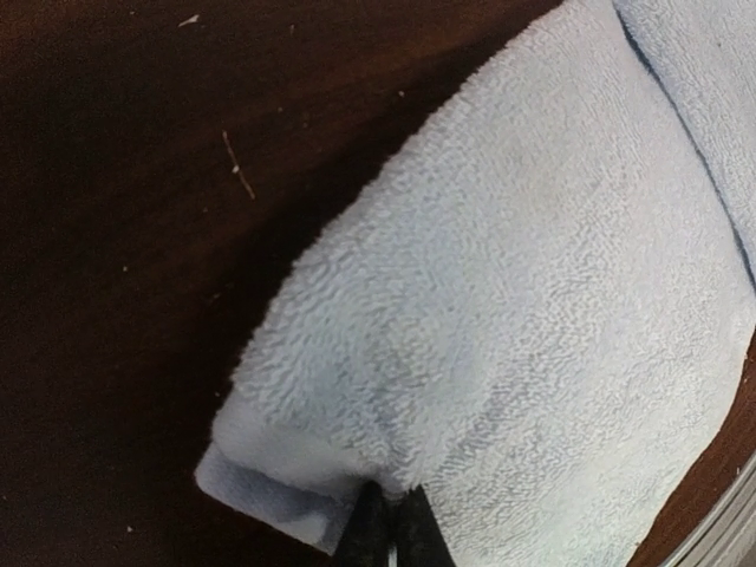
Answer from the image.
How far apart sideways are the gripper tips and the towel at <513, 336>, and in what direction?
Close to 2.8 centimeters to the right.

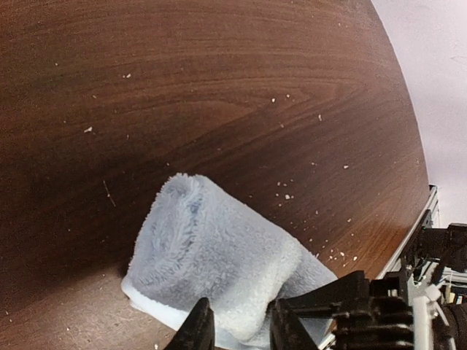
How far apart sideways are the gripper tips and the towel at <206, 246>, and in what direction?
Close to 1.8 centimeters to the left.

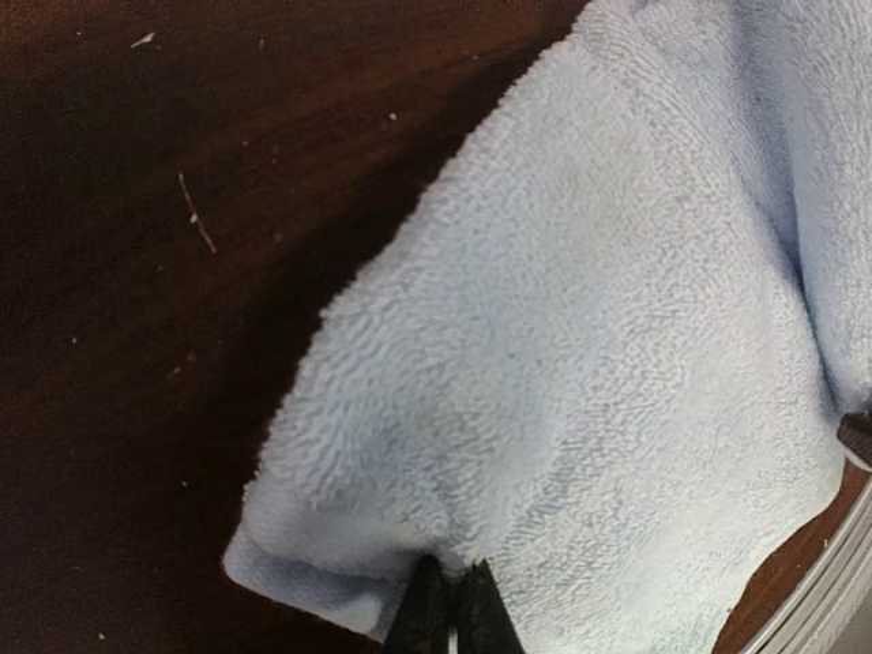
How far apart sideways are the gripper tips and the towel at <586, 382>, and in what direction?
Close to 2.8 centimeters to the right.

